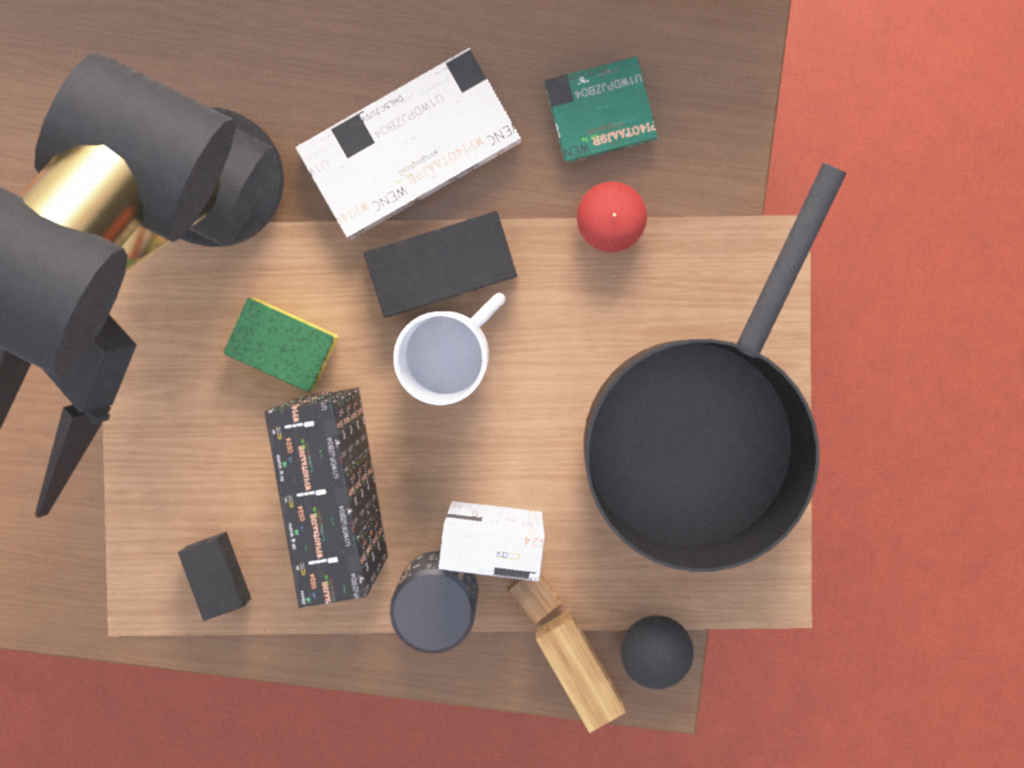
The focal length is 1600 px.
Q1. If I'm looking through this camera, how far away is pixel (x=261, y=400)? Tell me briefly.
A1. 4.9 feet or so.

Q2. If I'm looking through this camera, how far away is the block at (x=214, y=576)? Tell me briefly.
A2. 4.7 feet or so.

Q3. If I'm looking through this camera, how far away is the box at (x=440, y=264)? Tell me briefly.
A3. 4.7 feet or so.

